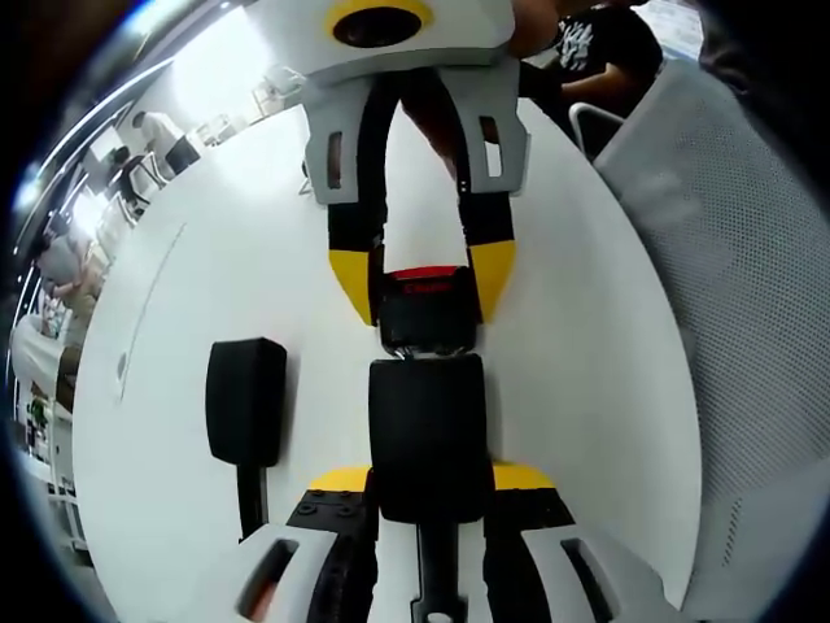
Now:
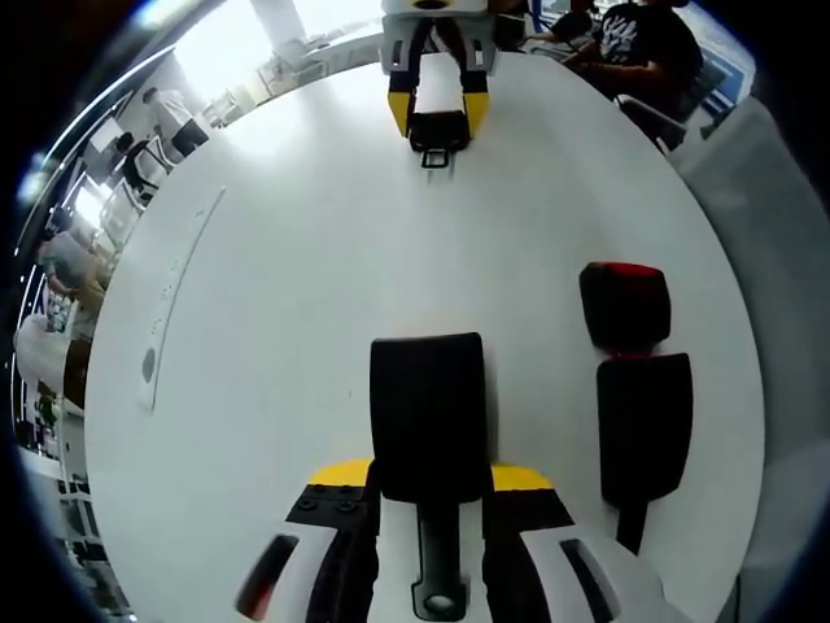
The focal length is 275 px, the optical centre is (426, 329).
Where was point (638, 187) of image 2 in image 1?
hidden
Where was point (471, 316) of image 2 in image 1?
[289, 323]
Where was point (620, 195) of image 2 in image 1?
hidden
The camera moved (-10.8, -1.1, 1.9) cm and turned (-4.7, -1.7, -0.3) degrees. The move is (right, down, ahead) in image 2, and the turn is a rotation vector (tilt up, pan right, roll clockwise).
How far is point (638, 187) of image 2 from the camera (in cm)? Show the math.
In image 1: hidden, so can't triangulate
Depth ≈ 16.3 cm
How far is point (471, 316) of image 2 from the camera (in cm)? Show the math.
In image 1: (289, 323)
Lens distortion: too large to triangulate
Depth ≈ 14.6 cm
